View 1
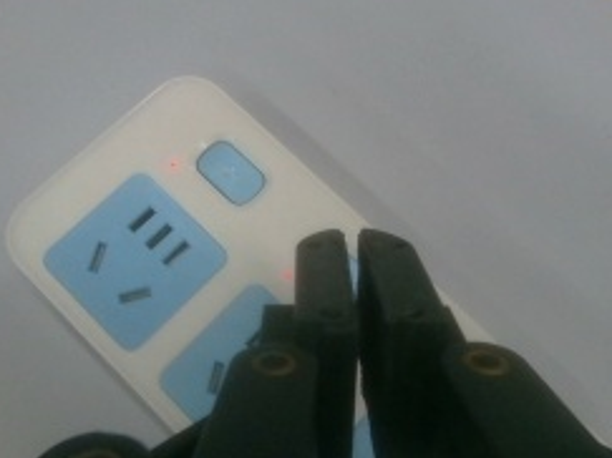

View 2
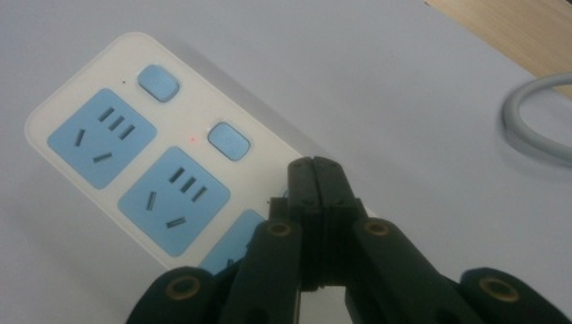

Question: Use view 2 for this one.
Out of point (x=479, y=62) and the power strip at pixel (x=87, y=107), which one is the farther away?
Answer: I'd go with point (x=479, y=62).

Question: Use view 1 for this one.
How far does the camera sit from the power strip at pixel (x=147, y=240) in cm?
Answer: About 13.8 cm.

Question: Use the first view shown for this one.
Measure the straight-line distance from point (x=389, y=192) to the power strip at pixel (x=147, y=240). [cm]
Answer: Somewhere around 8.0 cm.

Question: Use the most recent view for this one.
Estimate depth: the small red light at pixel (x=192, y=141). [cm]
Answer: 12.7 cm, roughly.

